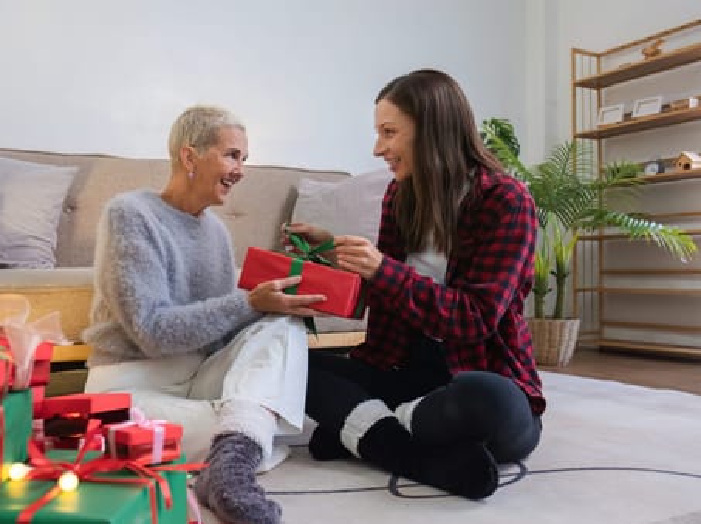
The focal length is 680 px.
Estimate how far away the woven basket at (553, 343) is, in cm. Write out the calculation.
Endpoints: (528, 323), (580, 323)
Actual size ~ 25.2 cm
Size in pixels = 580 - 528 = 52 px
Distance = focal length * actual size / size in pixels = 680 * 25.2 / 52 = 329.5 cm
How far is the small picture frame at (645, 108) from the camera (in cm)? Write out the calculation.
Endpoints: (632, 109), (662, 104)
Actual size ~ 16.5 cm
Size in pixels = sqrt((662 - 632)**2 + (109 - 104)**2) = 30 px
Distance = focal length * actual size / size in pixels = 680 * 16.5 / 30 = 374.0 cm
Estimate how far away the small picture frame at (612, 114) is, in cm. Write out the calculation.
Endpoints: (597, 117), (624, 112)
Actual size ~ 15.2 cm
Size in pixels = sqrt((624 - 597)**2 + (117 - 112)**2) = 27 px
Distance = focal length * actual size / size in pixels = 680 * 15.2 / 27 = 382.8 cm
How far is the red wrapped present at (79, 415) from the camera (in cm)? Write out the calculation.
Endpoints: (34, 416), (131, 406)
Actual size ~ 12.7 cm
Size in pixels = sqrt((131 - 34)**2 + (416 - 406)**2) = 98 px
Distance = focal length * actual size / size in pixels = 680 * 12.7 / 98 = 88.1 cm
